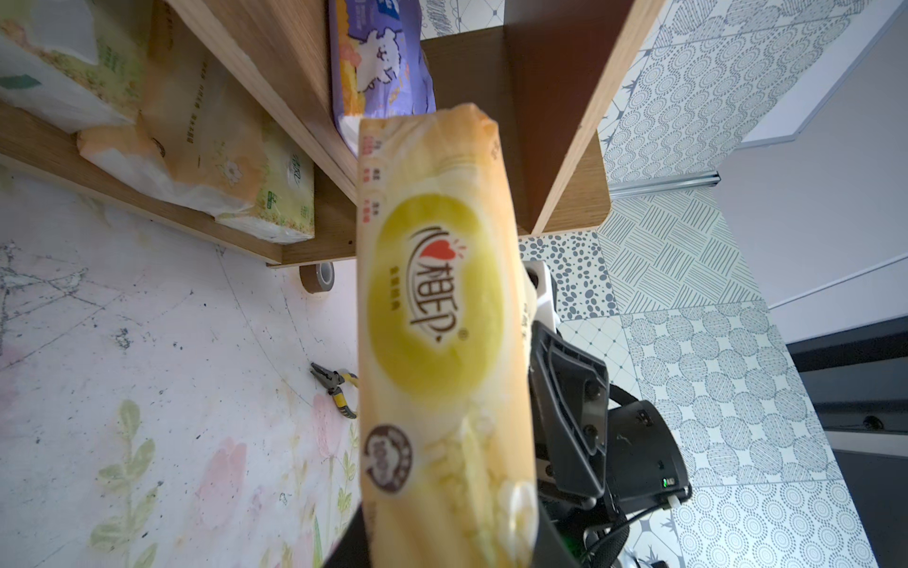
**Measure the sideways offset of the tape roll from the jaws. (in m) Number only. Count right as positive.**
-0.187

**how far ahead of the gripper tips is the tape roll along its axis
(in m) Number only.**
0.345

